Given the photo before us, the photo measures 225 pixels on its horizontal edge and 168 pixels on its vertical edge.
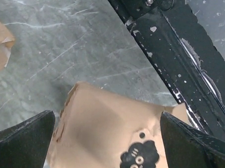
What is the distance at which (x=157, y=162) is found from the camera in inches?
7.44

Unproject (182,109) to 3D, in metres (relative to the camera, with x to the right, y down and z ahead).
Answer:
(0.073, 0.027, 0.202)

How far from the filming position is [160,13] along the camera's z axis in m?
0.320

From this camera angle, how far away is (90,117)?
0.184 meters

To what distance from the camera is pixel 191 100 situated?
0.322 metres

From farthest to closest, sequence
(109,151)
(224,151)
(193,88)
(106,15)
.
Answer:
(193,88)
(106,15)
(109,151)
(224,151)

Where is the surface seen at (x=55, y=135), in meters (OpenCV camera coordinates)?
(-0.058, 0.052, 0.194)

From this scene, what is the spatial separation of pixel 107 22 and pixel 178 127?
233 millimetres

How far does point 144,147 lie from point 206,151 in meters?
0.116

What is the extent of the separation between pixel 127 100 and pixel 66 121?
0.068m

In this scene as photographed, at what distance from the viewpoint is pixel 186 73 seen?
1.059ft

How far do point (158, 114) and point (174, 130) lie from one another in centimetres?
9.3

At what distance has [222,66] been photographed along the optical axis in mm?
337

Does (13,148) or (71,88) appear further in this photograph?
(71,88)

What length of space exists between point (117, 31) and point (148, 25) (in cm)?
5.3

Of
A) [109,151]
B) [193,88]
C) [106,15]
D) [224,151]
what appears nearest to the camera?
[224,151]

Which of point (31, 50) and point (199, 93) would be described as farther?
point (199, 93)

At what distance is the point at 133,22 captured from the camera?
0.310 metres

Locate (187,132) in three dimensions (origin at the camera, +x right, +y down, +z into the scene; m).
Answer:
(0.039, 0.025, 0.098)

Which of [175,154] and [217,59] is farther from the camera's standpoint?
[217,59]

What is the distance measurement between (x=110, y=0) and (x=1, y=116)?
0.231 metres

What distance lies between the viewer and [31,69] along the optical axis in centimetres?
27.1

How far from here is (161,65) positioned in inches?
12.41
